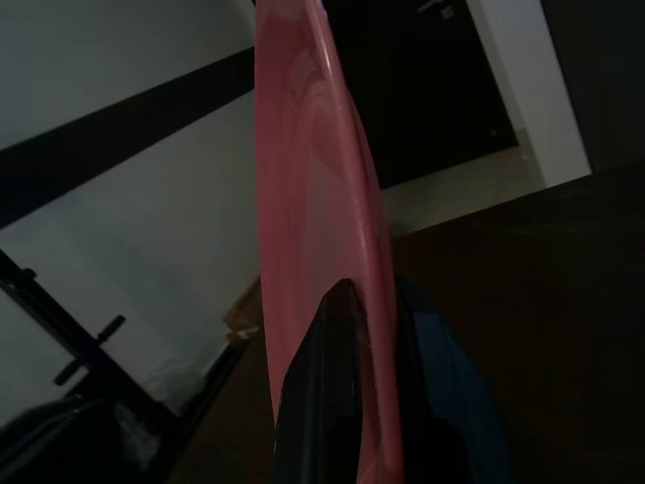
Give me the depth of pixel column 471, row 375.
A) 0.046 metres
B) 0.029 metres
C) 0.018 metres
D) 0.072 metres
D
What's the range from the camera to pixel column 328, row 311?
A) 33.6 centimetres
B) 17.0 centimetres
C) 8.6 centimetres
C
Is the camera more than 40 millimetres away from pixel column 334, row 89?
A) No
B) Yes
B
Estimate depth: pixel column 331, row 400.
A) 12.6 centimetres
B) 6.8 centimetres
B
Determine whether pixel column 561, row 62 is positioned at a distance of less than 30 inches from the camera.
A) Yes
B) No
B
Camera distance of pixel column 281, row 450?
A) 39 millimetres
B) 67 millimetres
B
